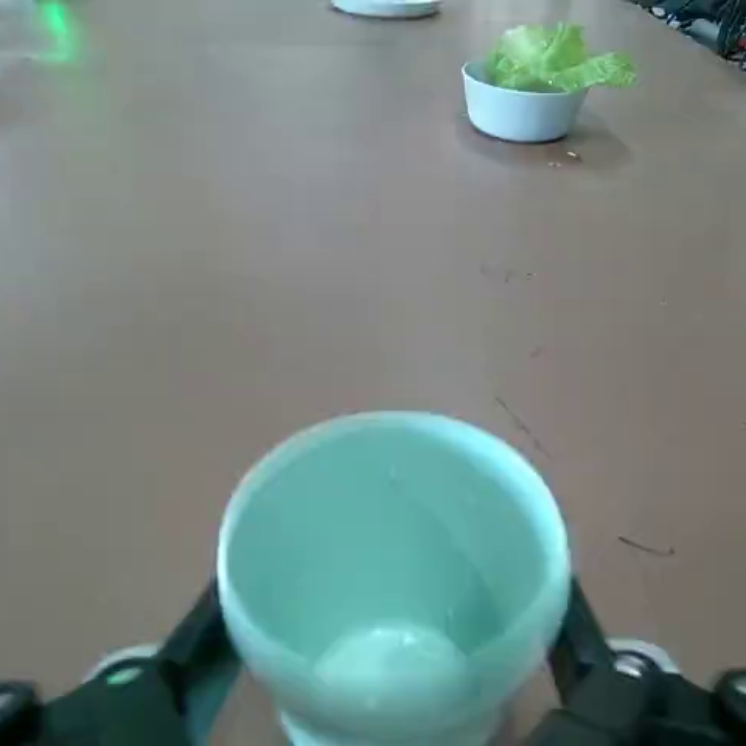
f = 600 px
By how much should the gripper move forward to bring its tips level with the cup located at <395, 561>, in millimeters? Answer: 6
